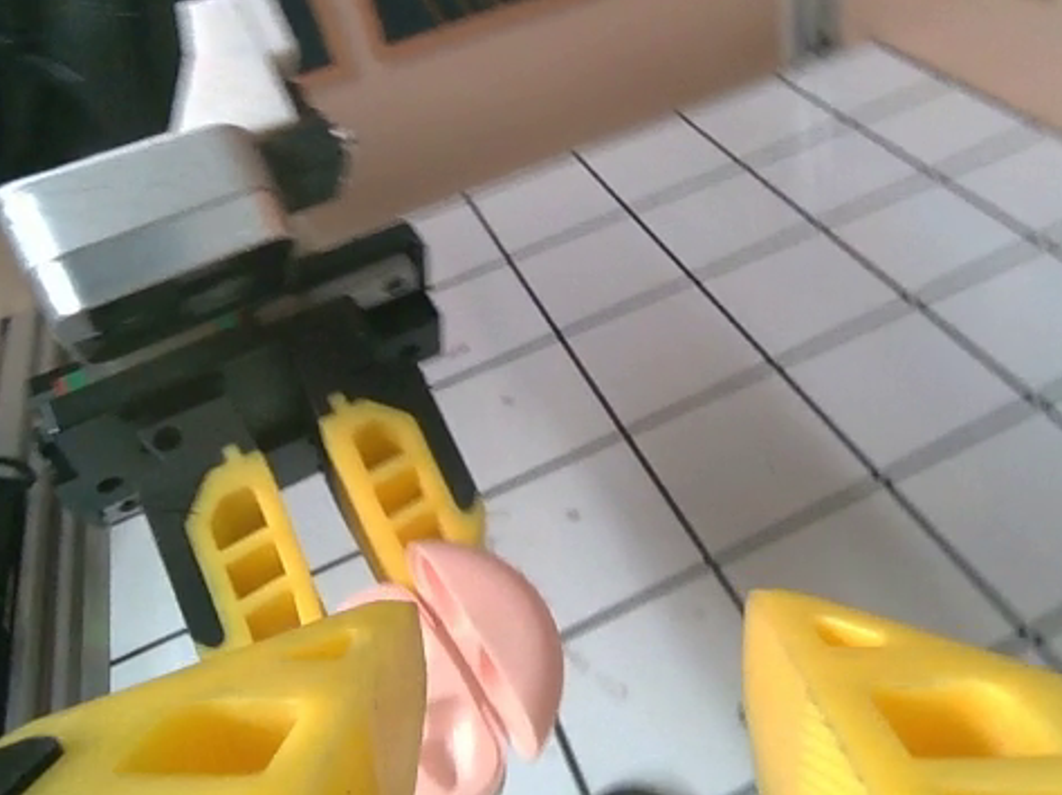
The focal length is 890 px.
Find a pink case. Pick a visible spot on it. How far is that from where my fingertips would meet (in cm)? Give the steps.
Where the fingertips would meet: pixel (580, 642), depth ≈ 9.3 cm
Pink case: pixel (488, 629), depth ≈ 16.7 cm
Forward = object depth − fingertip depth = 16.7 − 9.3 = 7.4 cm
Right of the fingertips ≈ -1.6 cm
Down from the fingertips ≈ 2.5 cm
Distance = √(forward² + right² + down²) = √(7.4² + (-1.6)² + 2.5²) = 8.0 cm
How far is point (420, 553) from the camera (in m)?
0.180
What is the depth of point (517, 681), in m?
0.163
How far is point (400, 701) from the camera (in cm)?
8.3
